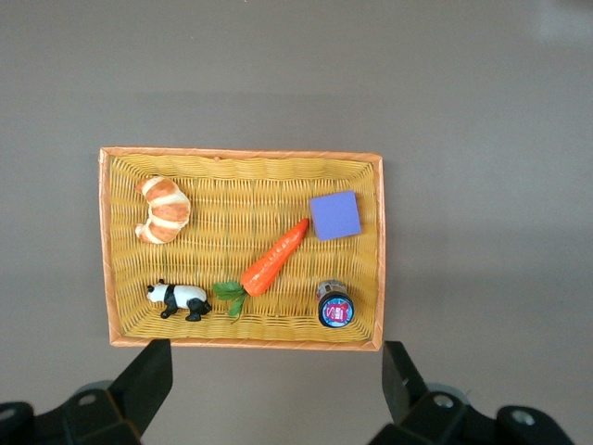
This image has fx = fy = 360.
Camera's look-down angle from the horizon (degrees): 86
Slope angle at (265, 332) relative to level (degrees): 74
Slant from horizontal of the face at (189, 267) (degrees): 1
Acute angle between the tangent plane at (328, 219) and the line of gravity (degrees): 90
